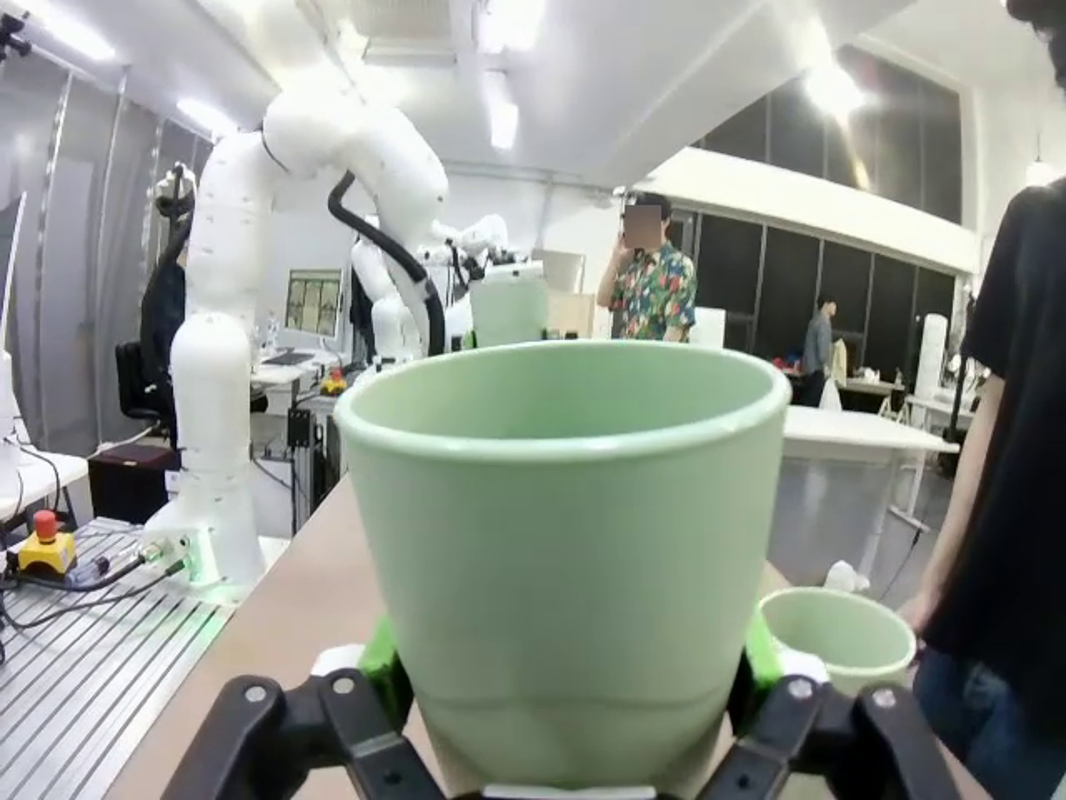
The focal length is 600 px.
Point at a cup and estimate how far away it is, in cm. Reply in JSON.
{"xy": [563, 495], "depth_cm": 7.0}
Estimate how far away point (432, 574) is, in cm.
7.9
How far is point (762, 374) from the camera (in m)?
0.100
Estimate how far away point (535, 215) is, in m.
5.586
